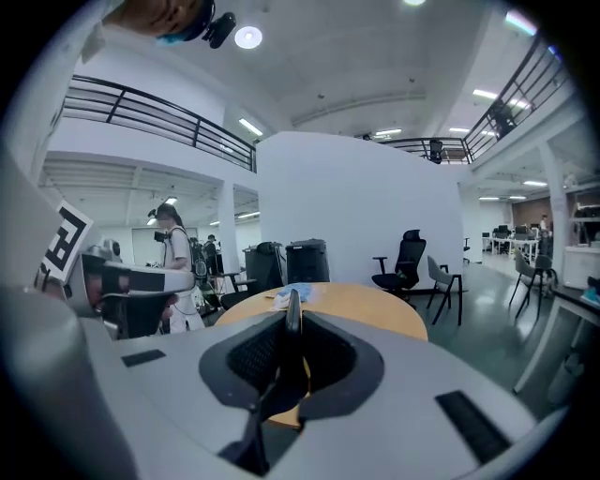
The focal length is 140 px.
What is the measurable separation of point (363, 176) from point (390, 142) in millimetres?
2336

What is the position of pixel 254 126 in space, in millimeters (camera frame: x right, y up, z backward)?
(-1501, 3820, -3840)

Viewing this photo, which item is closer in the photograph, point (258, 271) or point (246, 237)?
point (258, 271)

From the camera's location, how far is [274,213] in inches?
109.26

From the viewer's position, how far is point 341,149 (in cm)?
217.4

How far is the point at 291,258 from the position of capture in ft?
6.43

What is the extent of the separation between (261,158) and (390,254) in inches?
126.53

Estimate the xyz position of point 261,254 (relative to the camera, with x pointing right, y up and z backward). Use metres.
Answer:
(-0.506, -0.184, -1.816)

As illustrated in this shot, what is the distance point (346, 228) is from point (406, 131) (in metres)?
6.44

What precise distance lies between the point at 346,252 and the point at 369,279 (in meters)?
0.60

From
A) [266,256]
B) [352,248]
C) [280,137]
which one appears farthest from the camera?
[280,137]

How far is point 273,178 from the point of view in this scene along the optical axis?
9.020 ft

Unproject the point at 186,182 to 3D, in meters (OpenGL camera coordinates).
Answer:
(-2.273, 1.168, -2.269)

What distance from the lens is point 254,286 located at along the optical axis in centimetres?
155.3

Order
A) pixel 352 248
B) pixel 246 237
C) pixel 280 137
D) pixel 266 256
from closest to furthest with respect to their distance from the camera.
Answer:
1. pixel 266 256
2. pixel 352 248
3. pixel 280 137
4. pixel 246 237

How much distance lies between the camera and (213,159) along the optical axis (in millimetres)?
1993

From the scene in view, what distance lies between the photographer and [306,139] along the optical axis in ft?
7.92

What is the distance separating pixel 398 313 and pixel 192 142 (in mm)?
3247

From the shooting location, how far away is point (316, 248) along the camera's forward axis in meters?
1.85

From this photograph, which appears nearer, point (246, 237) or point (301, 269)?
point (301, 269)

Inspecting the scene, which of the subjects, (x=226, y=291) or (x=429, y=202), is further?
(x=226, y=291)

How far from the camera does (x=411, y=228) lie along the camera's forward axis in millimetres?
1876

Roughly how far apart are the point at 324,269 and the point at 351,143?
2.17 metres
